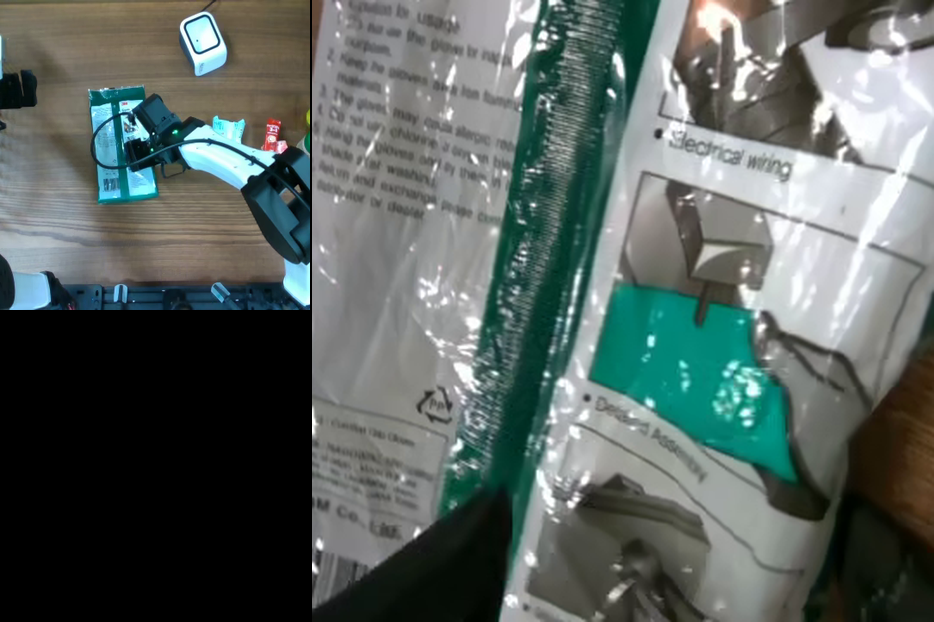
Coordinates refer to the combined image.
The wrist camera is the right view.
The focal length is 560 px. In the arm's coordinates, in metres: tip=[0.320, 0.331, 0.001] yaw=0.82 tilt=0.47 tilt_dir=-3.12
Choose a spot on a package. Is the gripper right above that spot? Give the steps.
Package: at (730, 348)
Where the gripper would land: (671, 515)
Offset right in the picture ≈ 0.013 m
Offset up in the picture ≈ 0.031 m
Picture right, in the arm's axes = (cos(yaw), sin(yaw)) = (cos(0.82), sin(0.82)) = (0.682, 0.731)
Picture up, in the arm's axes = (-sin(yaw), cos(yaw)) = (-0.731, 0.682)
Move = offset right × picture right + offset up × picture up = 0.013 × (0.682, 0.731) + 0.031 × (-0.731, 0.682) = (-0.014, 0.031) m
New position = tip + move = (0.320, 0.331) + (-0.014, 0.031) = (0.306, 0.362) m
Length of the move = √((-0.014)² + 0.031²) = 0.034 m
Lined up (within 0.02 m)? 0.034 ≥ 0.02, so no
